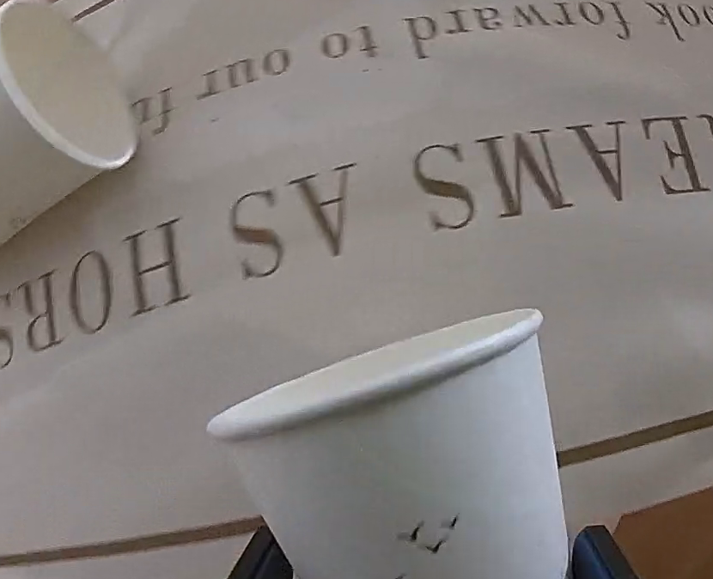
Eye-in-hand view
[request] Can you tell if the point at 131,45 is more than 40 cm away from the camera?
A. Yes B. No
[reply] B
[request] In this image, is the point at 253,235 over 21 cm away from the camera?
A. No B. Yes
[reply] A
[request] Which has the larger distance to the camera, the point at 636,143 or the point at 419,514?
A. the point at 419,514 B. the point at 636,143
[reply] B
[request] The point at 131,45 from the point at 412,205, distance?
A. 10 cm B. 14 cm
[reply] B
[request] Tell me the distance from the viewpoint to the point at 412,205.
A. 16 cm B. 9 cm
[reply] A
